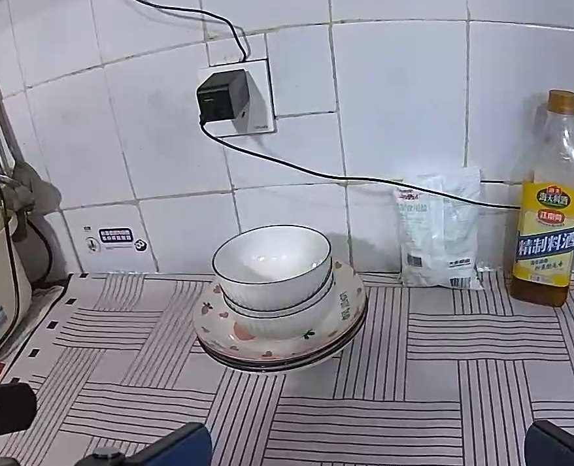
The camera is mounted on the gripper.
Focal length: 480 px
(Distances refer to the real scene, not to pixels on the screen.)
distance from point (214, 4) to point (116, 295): 43.3 centimeters.
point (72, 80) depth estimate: 61.8 centimeters.
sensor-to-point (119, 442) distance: 45.9 centimeters.
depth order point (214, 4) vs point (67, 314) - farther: Point (67, 314).
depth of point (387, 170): 59.2 centimeters.
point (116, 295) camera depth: 70.7 centimeters.
